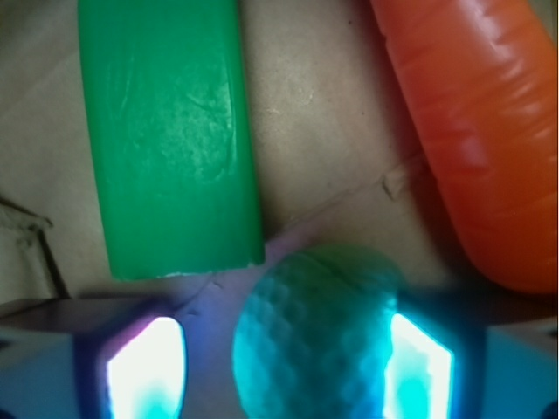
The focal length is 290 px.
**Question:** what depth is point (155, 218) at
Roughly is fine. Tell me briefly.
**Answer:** That's 7 cm.

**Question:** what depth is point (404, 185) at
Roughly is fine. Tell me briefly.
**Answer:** That's 8 cm.

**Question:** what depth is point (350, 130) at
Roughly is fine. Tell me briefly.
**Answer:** That's 8 cm.

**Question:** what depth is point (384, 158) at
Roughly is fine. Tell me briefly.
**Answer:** That's 8 cm.

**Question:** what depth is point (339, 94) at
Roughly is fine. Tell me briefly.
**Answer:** That's 8 cm.

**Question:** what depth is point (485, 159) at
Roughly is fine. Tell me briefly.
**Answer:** That's 6 cm.

